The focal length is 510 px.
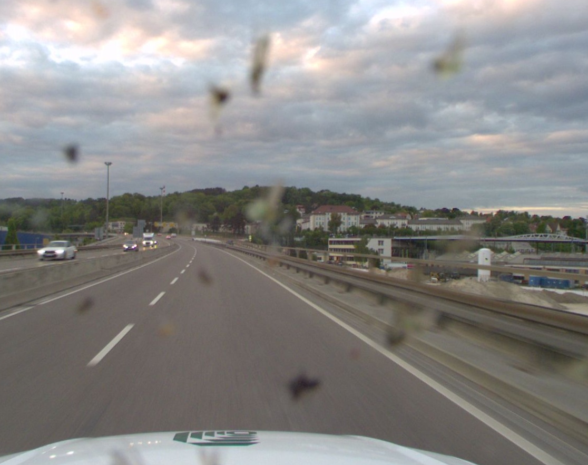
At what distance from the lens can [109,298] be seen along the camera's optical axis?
13.2 m

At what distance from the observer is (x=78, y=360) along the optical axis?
6184mm

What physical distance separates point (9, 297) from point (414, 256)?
384 inches

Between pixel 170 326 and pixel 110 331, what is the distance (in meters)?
1.04

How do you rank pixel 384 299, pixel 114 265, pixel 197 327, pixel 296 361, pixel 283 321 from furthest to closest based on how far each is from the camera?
pixel 114 265, pixel 384 299, pixel 283 321, pixel 197 327, pixel 296 361

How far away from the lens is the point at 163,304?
11.9 metres

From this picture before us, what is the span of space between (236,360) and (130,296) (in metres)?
8.13

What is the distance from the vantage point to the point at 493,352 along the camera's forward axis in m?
6.39

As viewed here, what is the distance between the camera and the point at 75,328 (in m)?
8.50

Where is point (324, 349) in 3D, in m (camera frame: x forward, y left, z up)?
(7.12, -0.38, -1.57)

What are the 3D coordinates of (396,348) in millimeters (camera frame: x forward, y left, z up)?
(7249, -1338, -1548)

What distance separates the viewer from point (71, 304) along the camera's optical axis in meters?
11.6

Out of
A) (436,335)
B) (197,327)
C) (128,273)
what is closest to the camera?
(436,335)

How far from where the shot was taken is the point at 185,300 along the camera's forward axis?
1275 cm

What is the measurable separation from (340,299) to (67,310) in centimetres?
600

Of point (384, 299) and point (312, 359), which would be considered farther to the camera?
point (384, 299)

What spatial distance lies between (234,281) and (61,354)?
1225 cm

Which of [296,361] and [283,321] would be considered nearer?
[296,361]

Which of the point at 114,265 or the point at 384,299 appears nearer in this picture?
the point at 384,299

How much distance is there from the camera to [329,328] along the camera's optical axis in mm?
8686

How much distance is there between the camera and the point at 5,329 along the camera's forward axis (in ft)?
26.8

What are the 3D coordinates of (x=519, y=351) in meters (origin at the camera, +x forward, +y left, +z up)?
(6.19, -2.45, -1.31)

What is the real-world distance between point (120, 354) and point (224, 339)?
64.9 inches
